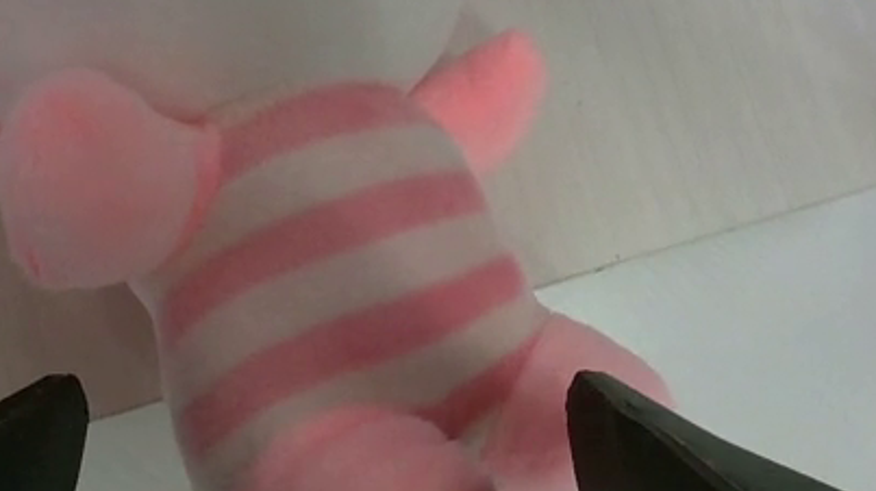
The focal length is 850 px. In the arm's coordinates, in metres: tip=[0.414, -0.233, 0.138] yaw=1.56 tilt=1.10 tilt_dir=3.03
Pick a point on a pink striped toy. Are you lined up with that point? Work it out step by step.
Pink striped toy: at (307, 285)
Going straight down, the gripper lands at: (323, 395)
Gap right in the picture ≈ -0.006 m
Gap up in the picture ≈ 0.016 m
Picture right, in the arm's axes = (cos(yaw), sin(yaw)) = (cos(1.56), sin(1.56)) = (0.011, 1.000)
Picture up, in the arm's axes = (-sin(yaw), cos(yaw)) = (-1.000, 0.011)
Move = gap right × picture right + gap up × picture up = -0.006 × (0.011, 1.000) + 0.016 × (-1.000, 0.011) = (-0.016, -0.006) m
Goal = tip + move = (0.414, -0.233) + (-0.016, -0.006) = (0.398, -0.239) m
Distance to move = √((-0.016)² + (-0.006)²) = 0.017 m
Lined up (within 0.02 m)? 0.017 < 0.02, so yes
